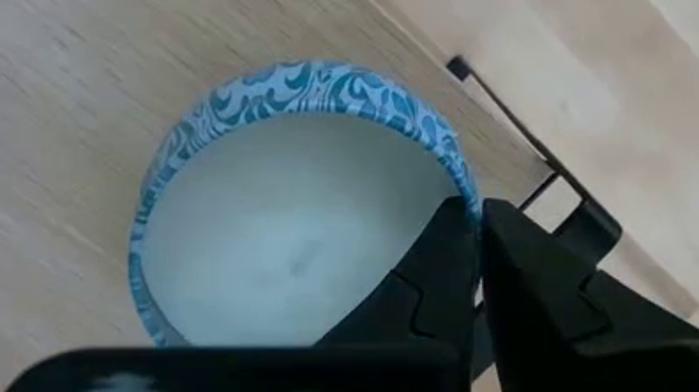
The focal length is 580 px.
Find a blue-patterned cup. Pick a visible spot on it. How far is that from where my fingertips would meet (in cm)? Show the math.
Where the fingertips would meet: pixel (488, 232), depth ≈ 10.9 cm
Blue-patterned cup: pixel (308, 168), depth ≈ 11.3 cm
Forward = object depth - fingertip depth = 11.3 - 10.9 = 0.4 cm
Right of the fingertips ≈ -3.5 cm
Down from the fingertips ≈ -1.2 cm
Straight-line distance = √(forward² + right² + down²) = √(0.4² + (-3.5)² + (-1.2)²) = 3.7 cm
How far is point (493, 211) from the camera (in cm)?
9.9
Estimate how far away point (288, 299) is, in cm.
12.2
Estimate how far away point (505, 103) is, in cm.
28.4
